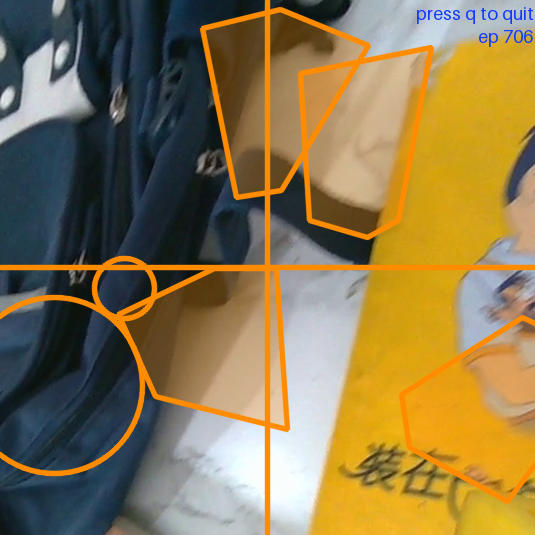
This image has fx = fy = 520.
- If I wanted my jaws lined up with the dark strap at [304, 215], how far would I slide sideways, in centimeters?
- Right 4 cm
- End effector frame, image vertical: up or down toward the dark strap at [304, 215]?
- Up
